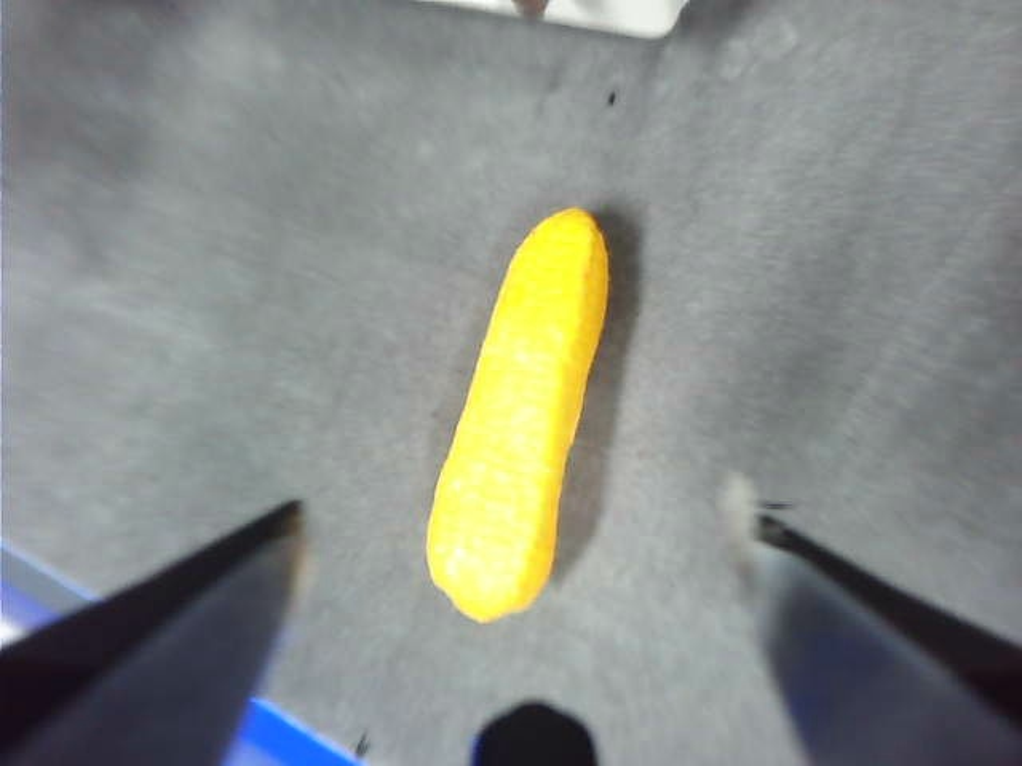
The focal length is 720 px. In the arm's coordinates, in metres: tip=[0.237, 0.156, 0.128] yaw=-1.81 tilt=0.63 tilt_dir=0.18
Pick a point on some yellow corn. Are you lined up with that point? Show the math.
Yellow corn: at (491, 541)
Where the gripper would land if lowered straight down: (619, 523)
Gap right in the picture ≈ -0.034 m
Gap up in the picture ≈ -0.006 m
Picture right, in the arm's axes = (cos(yaw), sin(yaw)) = (cos(-1.81), sin(-1.81)) = (-0.237, -0.972)
Picture up, in the arm's axes = (-sin(yaw), cos(yaw)) = (0.972, -0.237)
Move = gap right × picture right + gap up × picture up = -0.034 × (-0.237, -0.972) + (-0.006) × (0.972, -0.237) = (0.002, 0.034) m
Target = tip + move = (0.237, 0.156) + (0.002, 0.034) = (0.239, 0.190) m
Distance to move = √(0.002² + 0.034²) = 0.034 m
Lined up (within 0.02 m)? 0.034 ≥ 0.02, so no
